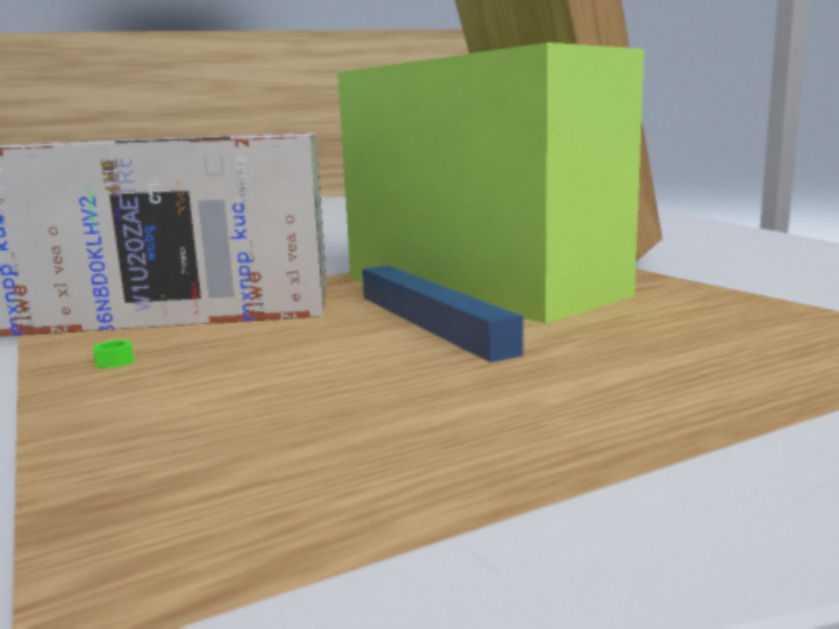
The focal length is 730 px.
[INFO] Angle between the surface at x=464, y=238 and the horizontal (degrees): 90 degrees
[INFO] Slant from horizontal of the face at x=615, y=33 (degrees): 90 degrees
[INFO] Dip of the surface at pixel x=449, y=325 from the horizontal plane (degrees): 90 degrees
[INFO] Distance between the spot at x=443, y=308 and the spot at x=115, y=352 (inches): 5 in
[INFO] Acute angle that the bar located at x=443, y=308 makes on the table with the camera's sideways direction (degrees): 64 degrees
